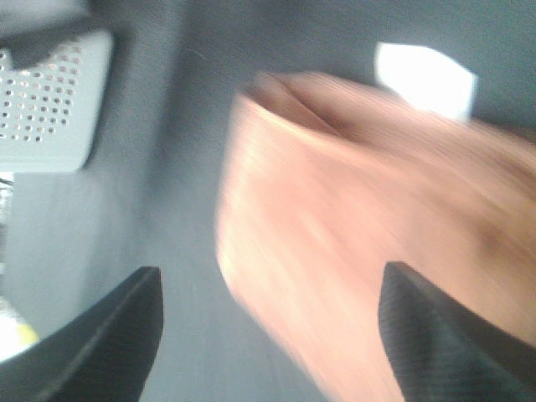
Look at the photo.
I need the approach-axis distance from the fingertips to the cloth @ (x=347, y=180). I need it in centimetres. 11.1 cm.
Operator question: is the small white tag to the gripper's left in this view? Nope.
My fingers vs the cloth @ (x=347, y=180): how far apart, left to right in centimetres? Right: 4.5 cm.
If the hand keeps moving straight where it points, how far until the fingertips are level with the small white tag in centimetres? 10.1 cm.
